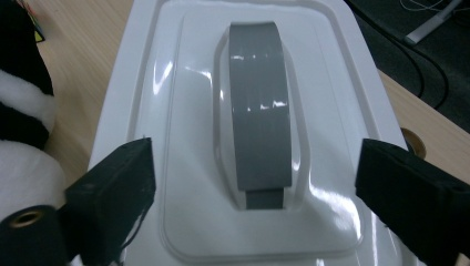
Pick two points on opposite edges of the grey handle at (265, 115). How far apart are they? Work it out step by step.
Real span ≈ 2.5 cm
Edge pixels: (232, 118), (288, 114)
Apparent span = √((288 − 232)² + (118 − 114)²) = 56 px
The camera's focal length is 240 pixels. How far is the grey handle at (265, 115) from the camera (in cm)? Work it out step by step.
Depth = focal length × real span ÷ apparent span = 240 × 2.5 ÷ 56 = 10.7 cm
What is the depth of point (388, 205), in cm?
7.7
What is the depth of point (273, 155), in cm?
10.6
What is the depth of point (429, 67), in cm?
130.0
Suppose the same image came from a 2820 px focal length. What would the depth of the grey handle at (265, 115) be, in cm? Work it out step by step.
Depth = focal length × real span ÷ apparent span = 2820 × 2.5 ÷ 56 = 125.9 cm
